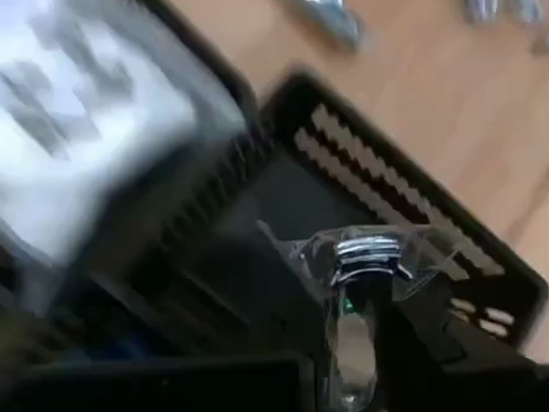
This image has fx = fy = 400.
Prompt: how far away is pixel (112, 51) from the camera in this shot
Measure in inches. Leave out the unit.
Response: 5.5

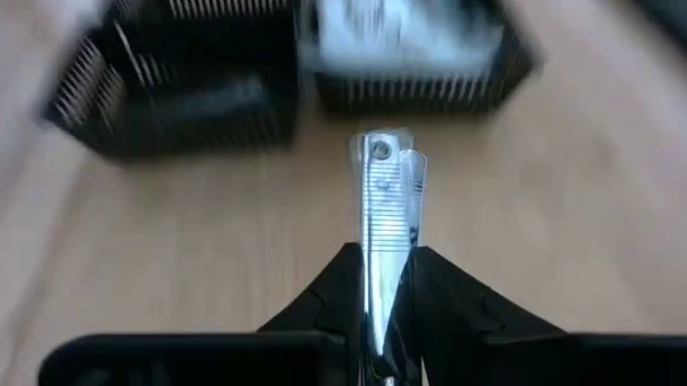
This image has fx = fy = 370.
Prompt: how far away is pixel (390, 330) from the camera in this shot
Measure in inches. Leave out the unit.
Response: 3.3

